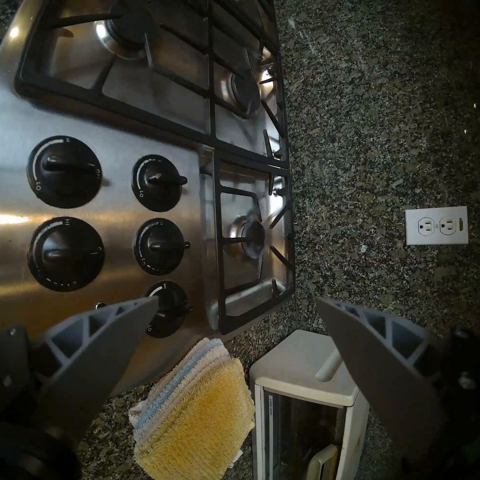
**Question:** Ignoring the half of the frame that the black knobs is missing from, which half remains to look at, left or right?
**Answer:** Left.

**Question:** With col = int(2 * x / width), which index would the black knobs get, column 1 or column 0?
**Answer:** Column 0.

